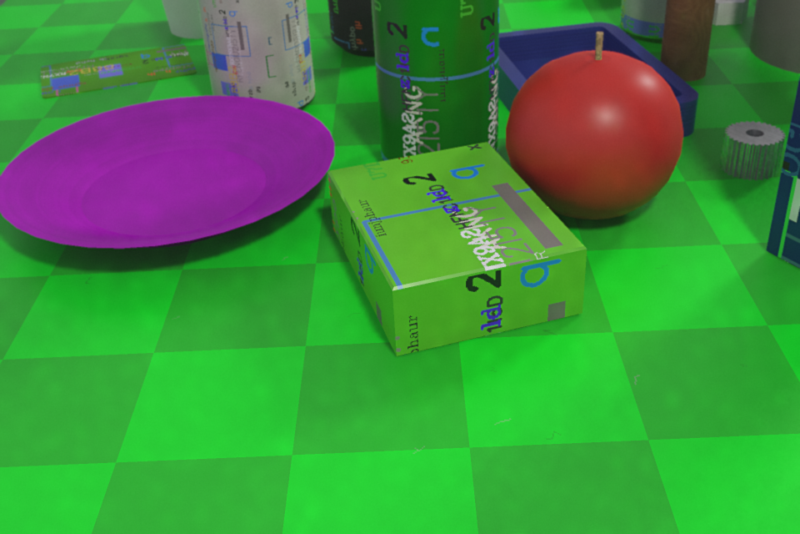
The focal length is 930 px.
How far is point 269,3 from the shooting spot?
0.440 meters

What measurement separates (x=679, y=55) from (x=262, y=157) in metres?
0.225

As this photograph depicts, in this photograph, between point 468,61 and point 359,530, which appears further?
point 468,61

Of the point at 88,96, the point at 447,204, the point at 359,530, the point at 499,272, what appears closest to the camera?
the point at 359,530

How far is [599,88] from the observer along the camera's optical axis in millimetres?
339

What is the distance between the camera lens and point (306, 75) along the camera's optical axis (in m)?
0.473

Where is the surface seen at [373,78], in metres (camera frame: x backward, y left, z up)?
(-0.516, 0.015, 0.104)

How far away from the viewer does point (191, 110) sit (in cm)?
45.4

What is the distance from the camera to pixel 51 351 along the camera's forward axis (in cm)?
31.9

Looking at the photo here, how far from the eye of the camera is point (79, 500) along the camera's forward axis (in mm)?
261

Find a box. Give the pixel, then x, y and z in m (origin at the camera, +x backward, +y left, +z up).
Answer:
(454, 247), at (-0.311, -0.018, 0.007)

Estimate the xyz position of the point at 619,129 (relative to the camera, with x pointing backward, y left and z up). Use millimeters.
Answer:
(-335, -79, 49)

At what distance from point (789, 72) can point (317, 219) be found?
0.909 ft

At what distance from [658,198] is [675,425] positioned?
0.139 m

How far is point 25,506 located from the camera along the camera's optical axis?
0.853 feet

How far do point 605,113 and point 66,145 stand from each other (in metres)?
0.245

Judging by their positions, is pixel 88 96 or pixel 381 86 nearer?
pixel 381 86

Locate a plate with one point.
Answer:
(165, 172)

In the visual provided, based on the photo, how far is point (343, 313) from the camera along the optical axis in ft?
1.082
